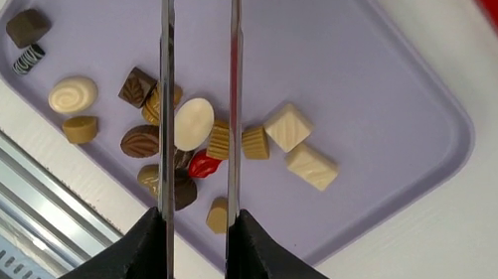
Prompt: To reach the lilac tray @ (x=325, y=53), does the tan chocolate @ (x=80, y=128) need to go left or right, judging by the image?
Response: right

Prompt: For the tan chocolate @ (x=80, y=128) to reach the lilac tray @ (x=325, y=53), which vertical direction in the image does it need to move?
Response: up

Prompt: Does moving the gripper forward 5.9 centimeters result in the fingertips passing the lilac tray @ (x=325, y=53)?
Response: no

